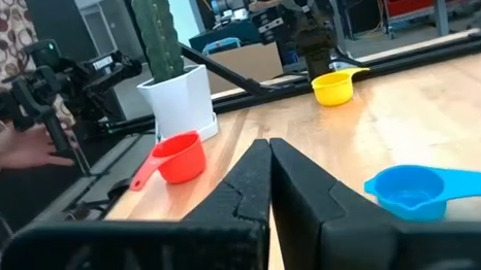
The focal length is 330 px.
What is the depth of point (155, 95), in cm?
62.9
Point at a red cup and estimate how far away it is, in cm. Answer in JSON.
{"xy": [175, 158], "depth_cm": 51.2}
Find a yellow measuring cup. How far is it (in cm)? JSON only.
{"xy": [331, 86], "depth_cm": 61.4}
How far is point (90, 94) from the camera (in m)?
0.651
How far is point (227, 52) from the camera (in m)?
2.624
